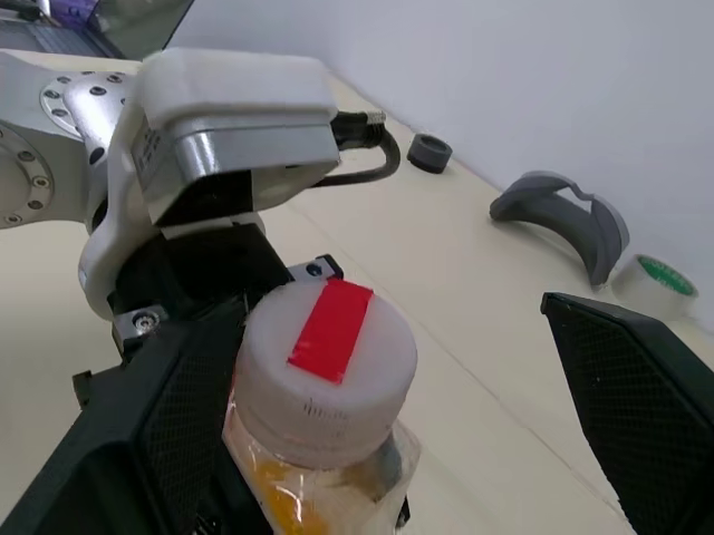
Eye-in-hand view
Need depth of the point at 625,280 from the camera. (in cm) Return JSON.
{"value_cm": 52.0}
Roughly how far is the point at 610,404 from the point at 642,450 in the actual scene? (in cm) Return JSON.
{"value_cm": 1.0}
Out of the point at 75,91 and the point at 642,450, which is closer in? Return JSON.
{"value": "point at 642,450"}
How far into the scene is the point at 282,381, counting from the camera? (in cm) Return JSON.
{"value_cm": 8.1}
